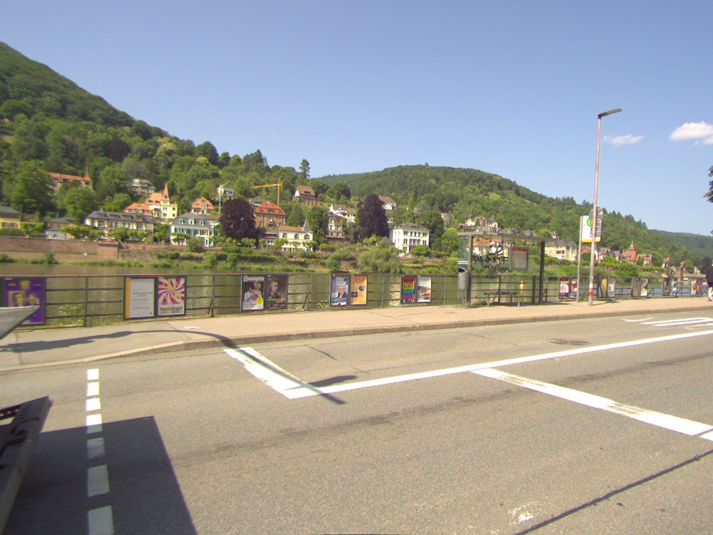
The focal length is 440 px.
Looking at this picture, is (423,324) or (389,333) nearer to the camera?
(389,333)

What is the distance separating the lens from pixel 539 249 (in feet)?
54.0

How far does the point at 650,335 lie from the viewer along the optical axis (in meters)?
9.79

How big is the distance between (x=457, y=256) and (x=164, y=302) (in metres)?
9.42

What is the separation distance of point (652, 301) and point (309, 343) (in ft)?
49.8

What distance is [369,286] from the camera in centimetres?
1389

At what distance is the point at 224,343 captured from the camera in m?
7.80

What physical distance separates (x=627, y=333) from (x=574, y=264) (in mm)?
9256

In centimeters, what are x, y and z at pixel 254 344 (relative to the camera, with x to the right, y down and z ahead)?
(-180, 131, 780)

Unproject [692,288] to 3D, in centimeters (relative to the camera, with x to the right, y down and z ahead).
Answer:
(1865, 113, 2412)

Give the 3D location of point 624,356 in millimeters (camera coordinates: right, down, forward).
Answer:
(4509, 1437, 7324)

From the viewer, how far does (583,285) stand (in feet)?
64.2

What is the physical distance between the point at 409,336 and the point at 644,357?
4.12m

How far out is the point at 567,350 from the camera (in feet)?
25.6

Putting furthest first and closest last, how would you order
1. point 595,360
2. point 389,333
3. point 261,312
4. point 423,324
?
point 261,312 → point 423,324 → point 389,333 → point 595,360

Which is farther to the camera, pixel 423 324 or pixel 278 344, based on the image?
pixel 423 324

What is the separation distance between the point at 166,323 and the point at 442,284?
9.55 metres

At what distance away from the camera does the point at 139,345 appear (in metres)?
7.27

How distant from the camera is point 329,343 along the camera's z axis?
797cm

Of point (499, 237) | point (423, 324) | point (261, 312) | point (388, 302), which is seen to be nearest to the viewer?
point (423, 324)

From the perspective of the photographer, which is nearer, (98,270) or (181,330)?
(181,330)

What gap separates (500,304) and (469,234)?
8.08 feet

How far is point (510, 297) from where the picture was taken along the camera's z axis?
17.3m
